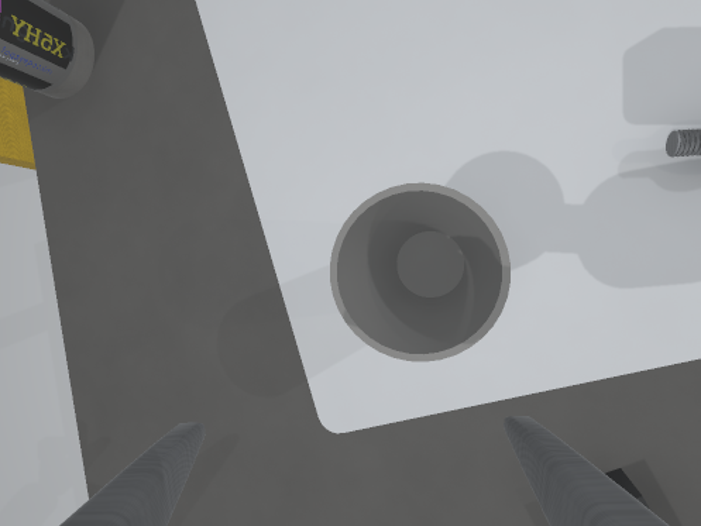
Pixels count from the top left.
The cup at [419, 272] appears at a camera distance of 0.261 m.
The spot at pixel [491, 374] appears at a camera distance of 0.256 m.
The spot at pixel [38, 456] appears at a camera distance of 1.530 m.
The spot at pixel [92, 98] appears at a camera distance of 0.325 m.
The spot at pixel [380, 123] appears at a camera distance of 0.269 m.
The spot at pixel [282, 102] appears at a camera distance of 0.285 m.
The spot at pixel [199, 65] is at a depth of 0.301 m.
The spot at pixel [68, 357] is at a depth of 0.338 m.
